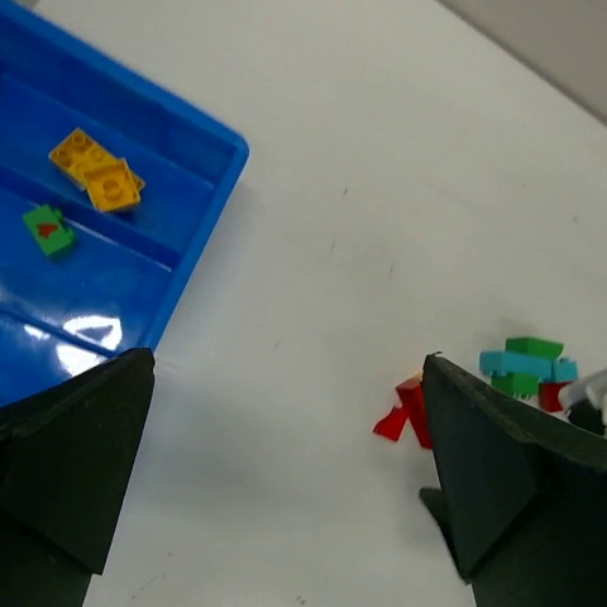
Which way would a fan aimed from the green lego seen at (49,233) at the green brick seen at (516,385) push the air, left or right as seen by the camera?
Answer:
right
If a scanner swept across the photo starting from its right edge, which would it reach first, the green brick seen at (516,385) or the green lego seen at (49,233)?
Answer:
the green brick
